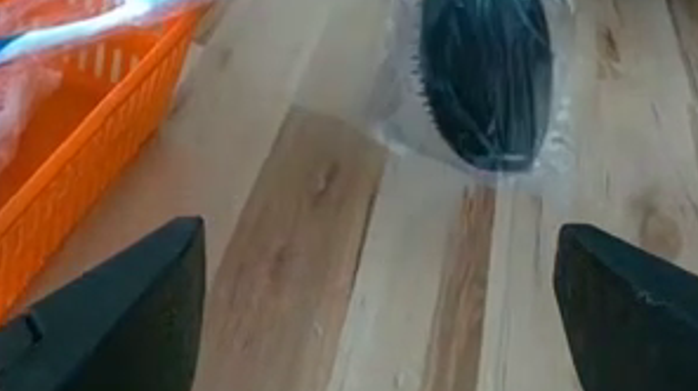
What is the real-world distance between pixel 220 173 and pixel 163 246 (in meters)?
0.185

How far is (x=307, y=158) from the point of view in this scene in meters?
0.292

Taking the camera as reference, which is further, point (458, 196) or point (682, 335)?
point (458, 196)

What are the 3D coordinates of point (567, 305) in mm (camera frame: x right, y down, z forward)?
(29, 15, 106)

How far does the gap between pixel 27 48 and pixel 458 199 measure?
0.162 m

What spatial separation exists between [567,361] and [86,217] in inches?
6.44

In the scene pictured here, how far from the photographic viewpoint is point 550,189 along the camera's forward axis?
0.311 metres

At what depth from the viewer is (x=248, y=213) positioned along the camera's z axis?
0.267m

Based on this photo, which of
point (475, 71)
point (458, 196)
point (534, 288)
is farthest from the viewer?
point (458, 196)

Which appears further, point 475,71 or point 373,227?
point 373,227

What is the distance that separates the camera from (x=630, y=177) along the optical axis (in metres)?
0.326

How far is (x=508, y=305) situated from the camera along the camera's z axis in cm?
26.5

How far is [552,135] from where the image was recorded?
0.334 meters

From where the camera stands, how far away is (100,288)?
3.18 inches

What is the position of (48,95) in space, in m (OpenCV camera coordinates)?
(-0.112, -0.037, 0.277)

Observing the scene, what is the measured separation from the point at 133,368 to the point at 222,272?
0.567 feet

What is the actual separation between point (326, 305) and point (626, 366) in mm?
164

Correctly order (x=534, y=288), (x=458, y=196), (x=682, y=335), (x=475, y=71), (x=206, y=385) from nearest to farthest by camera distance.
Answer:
(x=682, y=335) → (x=206, y=385) → (x=475, y=71) → (x=534, y=288) → (x=458, y=196)

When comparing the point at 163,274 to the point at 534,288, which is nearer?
the point at 163,274

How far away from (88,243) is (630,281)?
19.3 cm

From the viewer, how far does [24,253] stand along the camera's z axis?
8.19 inches

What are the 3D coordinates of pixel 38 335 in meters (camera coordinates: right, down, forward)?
(-0.029, 0.013, 0.070)

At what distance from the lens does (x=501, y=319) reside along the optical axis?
10.24 inches
